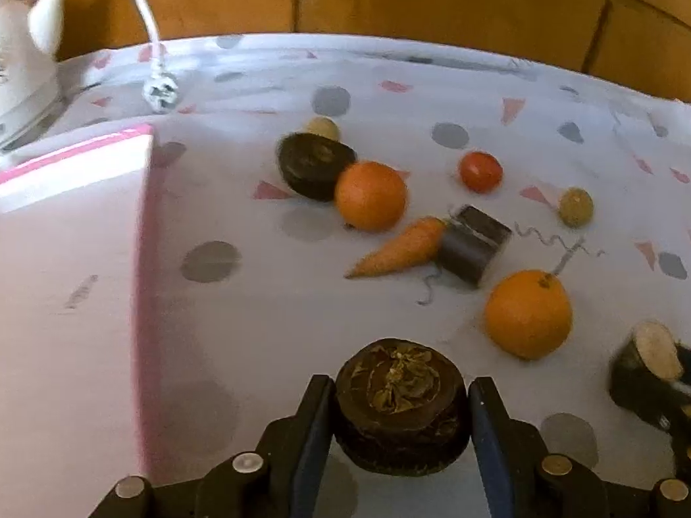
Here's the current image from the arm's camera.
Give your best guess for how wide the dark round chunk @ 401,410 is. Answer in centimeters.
3.8 centimeters
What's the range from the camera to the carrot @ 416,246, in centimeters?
20.3 centimeters
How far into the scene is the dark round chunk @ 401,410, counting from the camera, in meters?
0.103 meters
